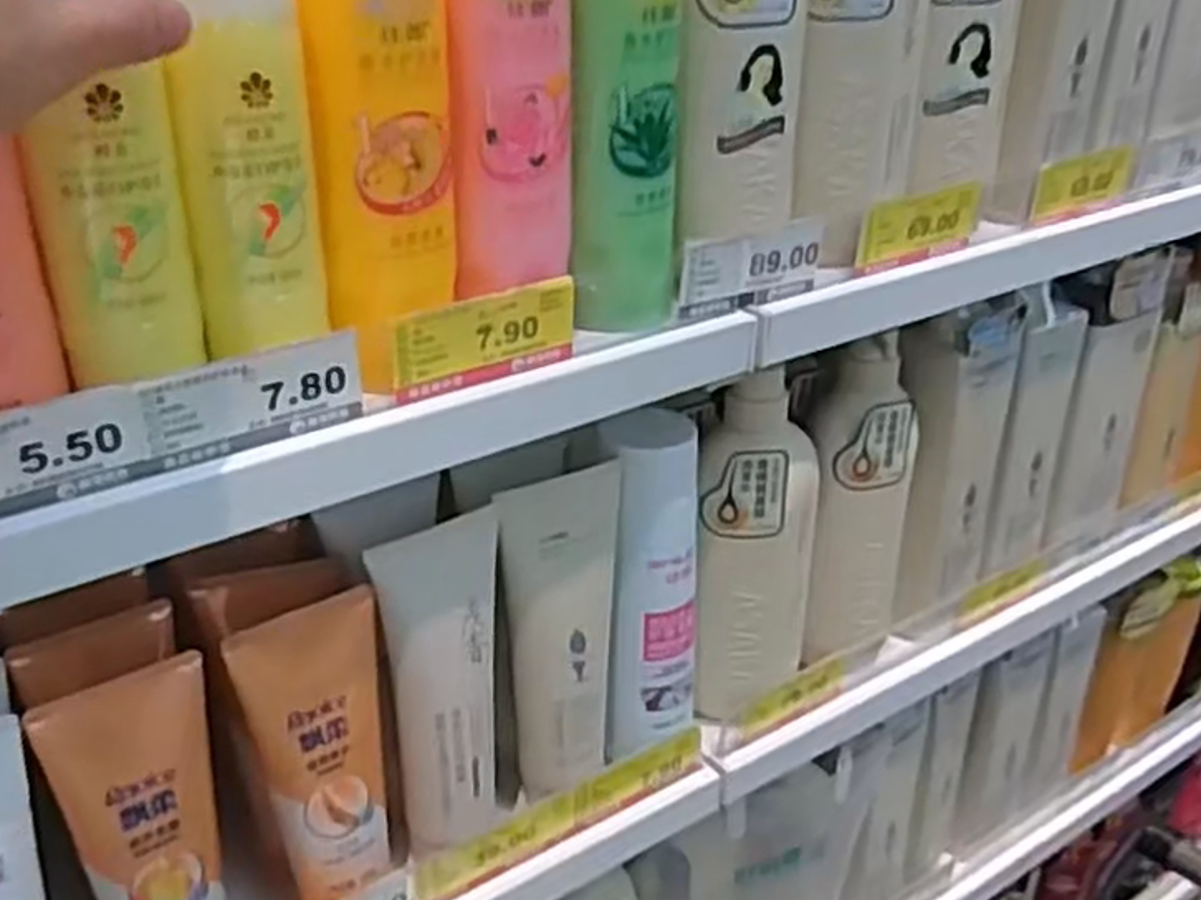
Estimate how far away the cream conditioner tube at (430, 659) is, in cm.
57.2
